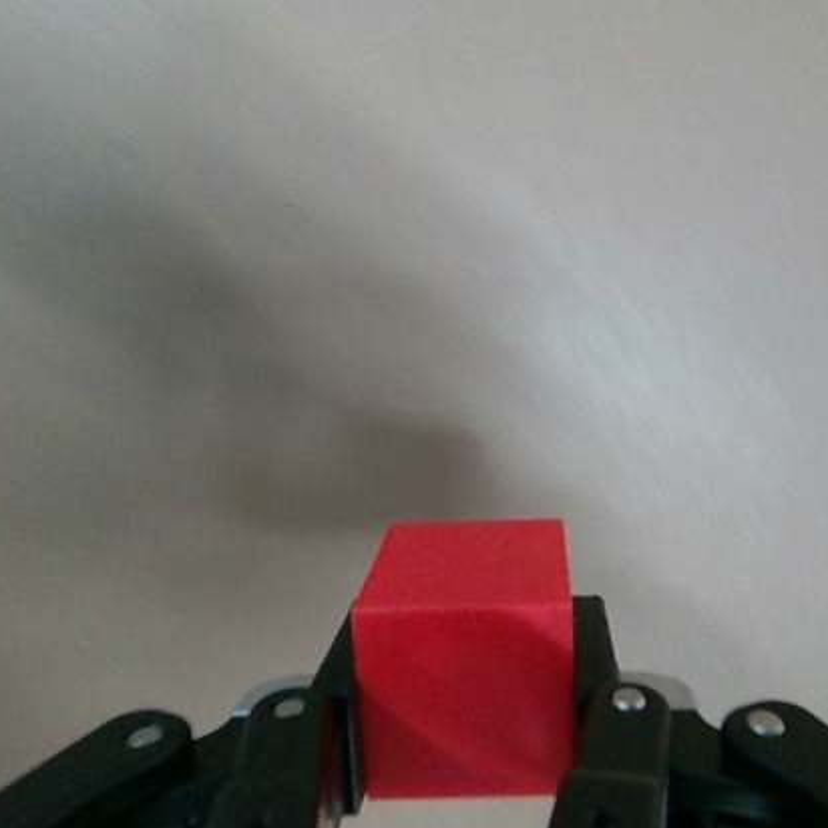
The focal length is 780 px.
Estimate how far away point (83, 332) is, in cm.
20.3
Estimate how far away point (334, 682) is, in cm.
12.6
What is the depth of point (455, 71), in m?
0.21
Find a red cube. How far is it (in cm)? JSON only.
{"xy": [467, 676], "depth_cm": 12.0}
